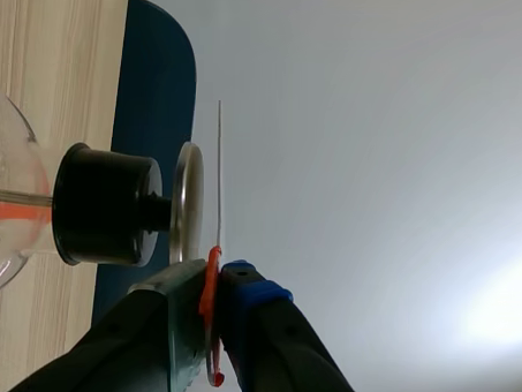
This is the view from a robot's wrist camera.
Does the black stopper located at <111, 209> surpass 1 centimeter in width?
Yes.
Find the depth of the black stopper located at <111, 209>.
Along the camera's viewing axis, the black stopper located at <111, 209> is 13.1 centimeters out.
